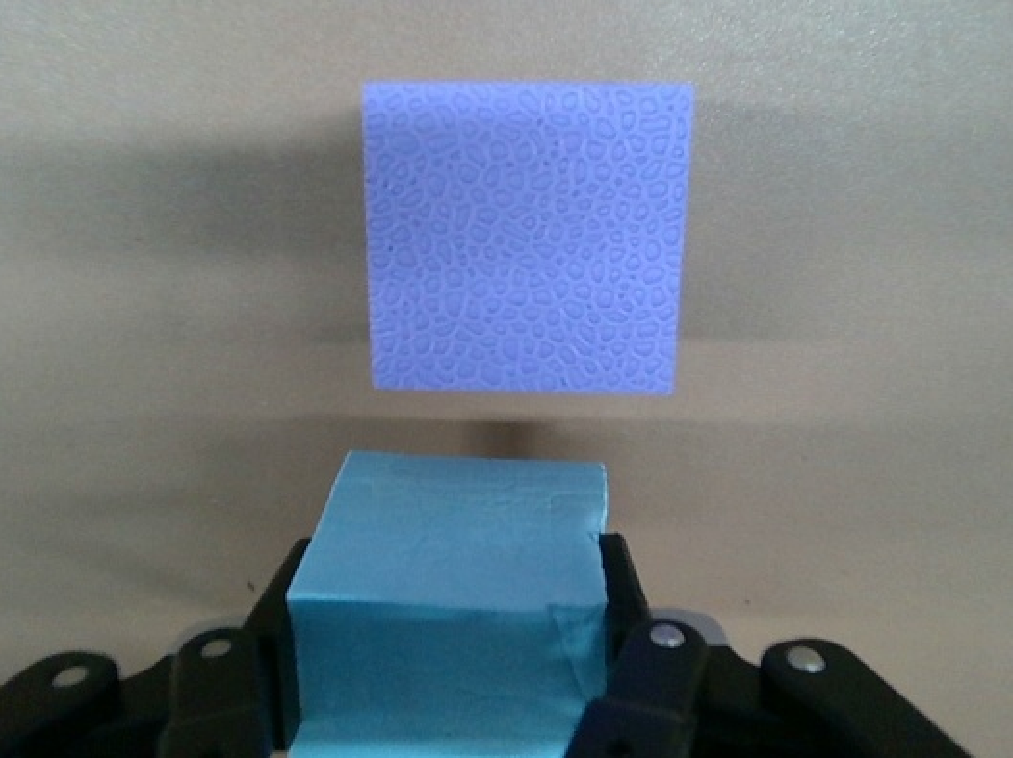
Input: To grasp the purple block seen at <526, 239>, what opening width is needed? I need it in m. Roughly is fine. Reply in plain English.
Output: Roughly 0.06 metres.
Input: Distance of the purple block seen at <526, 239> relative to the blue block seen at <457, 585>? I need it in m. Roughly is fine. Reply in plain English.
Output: About 0.07 metres, straight-line.
